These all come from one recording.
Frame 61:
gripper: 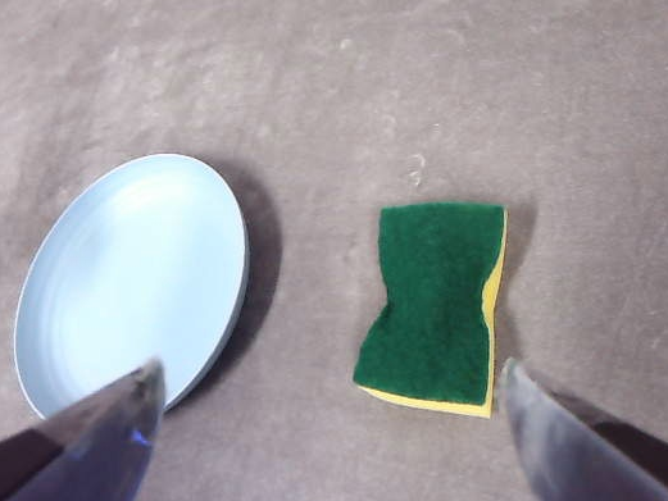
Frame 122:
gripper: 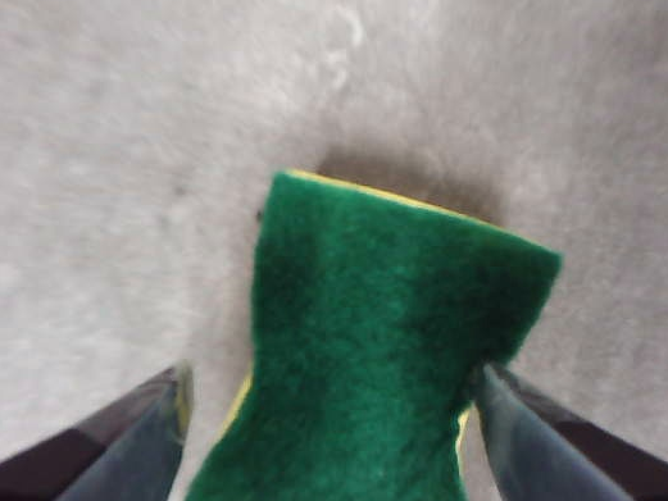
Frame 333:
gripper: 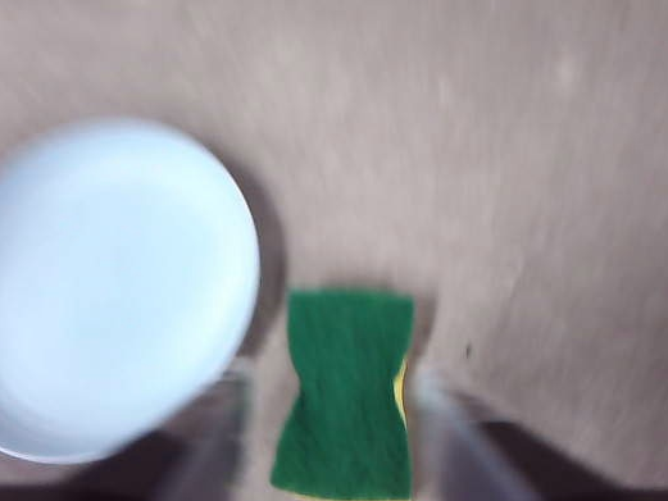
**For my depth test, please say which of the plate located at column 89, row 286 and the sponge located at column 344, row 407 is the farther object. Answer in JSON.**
{"result": "plate"}

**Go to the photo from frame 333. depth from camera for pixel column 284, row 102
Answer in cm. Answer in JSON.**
{"result_cm": 38.9}

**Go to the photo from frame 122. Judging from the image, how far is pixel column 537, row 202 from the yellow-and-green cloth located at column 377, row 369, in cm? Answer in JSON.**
{"result_cm": 6.9}

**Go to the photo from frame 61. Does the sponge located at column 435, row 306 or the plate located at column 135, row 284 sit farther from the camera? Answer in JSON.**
{"result": "plate"}

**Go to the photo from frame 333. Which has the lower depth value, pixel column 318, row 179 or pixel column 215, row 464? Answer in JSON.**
{"result": "pixel column 215, row 464"}

